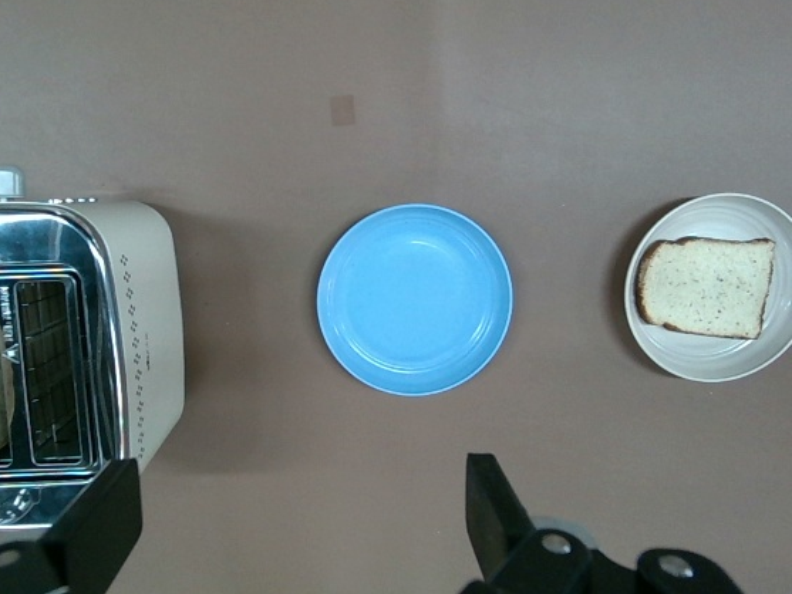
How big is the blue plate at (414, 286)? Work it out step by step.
Actual size ≈ 19.9 cm
Opposite edges: (317, 300), (512, 300)
Size in pixels = 512 − 317 = 195 px
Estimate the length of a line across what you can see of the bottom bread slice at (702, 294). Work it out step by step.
Actual size ≈ 9.9 cm
Opposite edges: (700, 334), (707, 239)
Size in pixels = √((707 − 700)² + (334 − 239)²) = 95 px
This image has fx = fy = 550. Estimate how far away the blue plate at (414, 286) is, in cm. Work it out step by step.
Distance = focal length × actual size ÷ size in pixels = 550 × 19.9 ÷ 195 = 56.1 cm
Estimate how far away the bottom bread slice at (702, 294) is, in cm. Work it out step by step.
Distance = focal length × actual size ÷ size in pixels = 550 × 9.9 ÷ 95 = 57.3 cm
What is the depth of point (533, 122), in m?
0.56
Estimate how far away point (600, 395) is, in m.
0.60
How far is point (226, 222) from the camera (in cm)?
56.6
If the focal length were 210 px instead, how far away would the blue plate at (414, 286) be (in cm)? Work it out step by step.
Distance = focal length × actual size ÷ size in pixels = 210 × 19.9 ÷ 195 = 21.4 cm
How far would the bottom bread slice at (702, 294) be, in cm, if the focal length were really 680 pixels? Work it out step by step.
Distance = focal length × actual size ÷ size in pixels = 680 × 9.9 ÷ 95 = 70.9 cm
